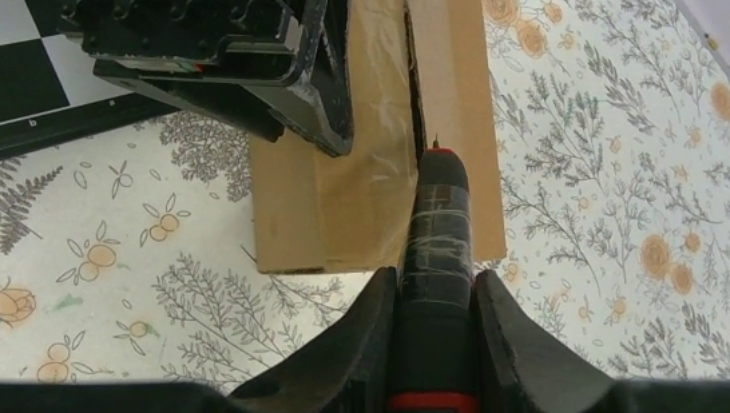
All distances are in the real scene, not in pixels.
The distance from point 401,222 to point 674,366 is thirty-seven centimetres.
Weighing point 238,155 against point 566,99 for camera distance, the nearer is point 238,155.
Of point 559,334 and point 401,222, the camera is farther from point 559,334.
